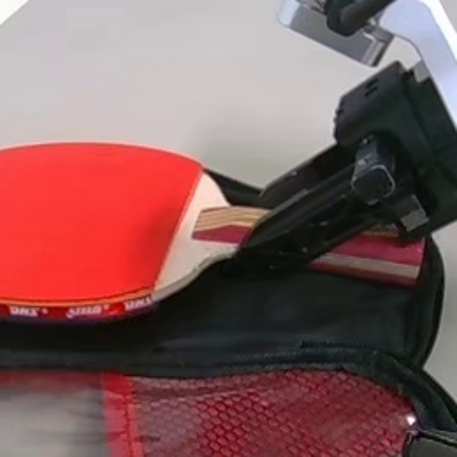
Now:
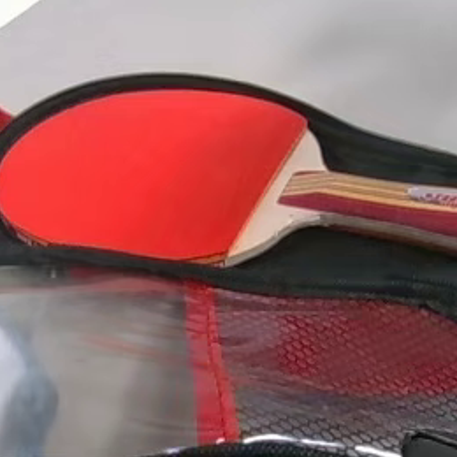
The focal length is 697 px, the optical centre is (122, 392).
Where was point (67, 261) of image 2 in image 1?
out of view
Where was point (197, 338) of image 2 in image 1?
[117, 441]
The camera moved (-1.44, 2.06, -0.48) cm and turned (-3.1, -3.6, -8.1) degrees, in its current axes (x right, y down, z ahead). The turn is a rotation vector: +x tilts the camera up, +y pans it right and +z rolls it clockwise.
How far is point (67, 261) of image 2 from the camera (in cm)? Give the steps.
Match in image 1: out of view, so can't triangulate
Estimated depth ≈ 27.3 cm
